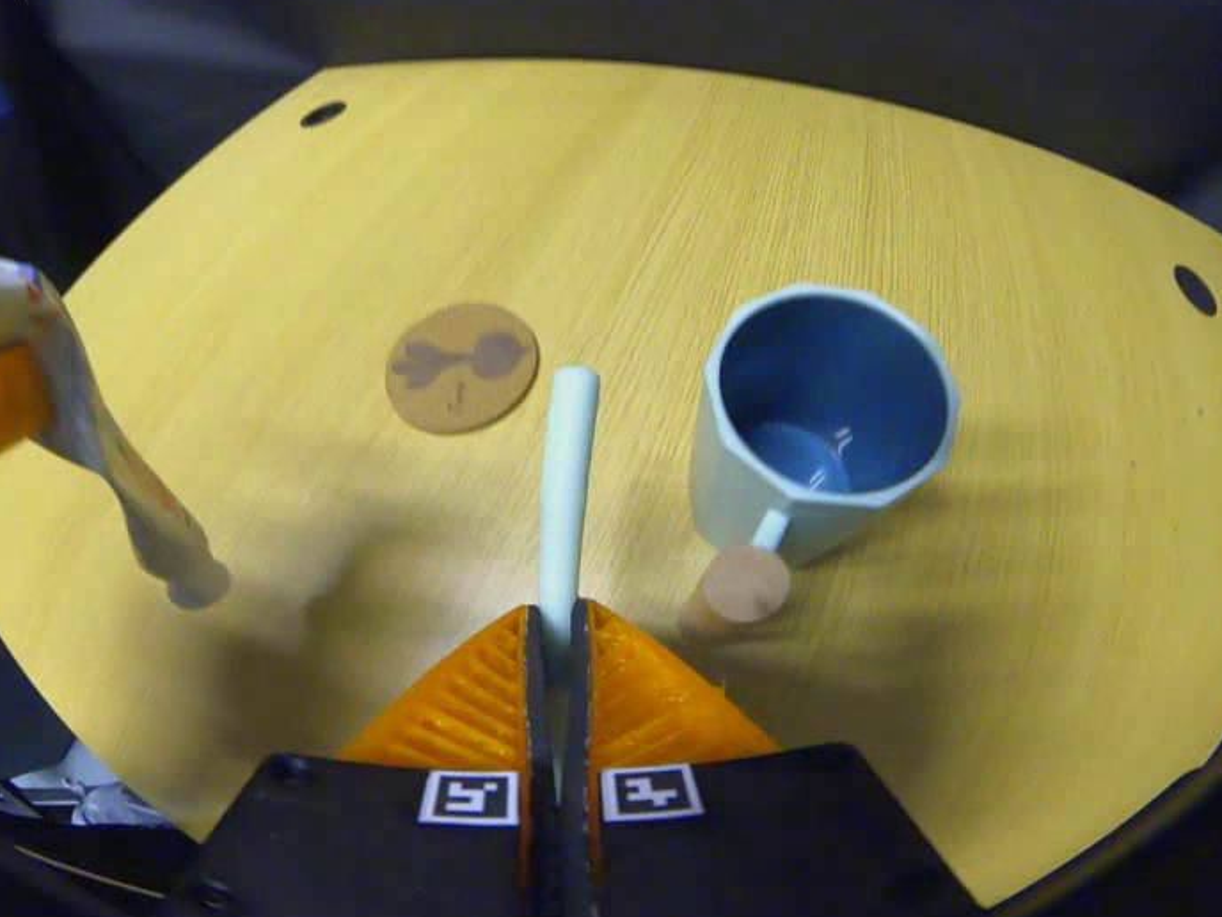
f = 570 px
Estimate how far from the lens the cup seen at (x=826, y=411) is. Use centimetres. I'd estimate 22.7 cm.
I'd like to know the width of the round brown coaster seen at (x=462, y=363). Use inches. Close to 3.4 in.
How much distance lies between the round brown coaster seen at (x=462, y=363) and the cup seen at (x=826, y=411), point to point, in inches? Roughly 7.3 in in a straight line.
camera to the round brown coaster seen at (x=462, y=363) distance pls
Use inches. The depth is 12.0 in.
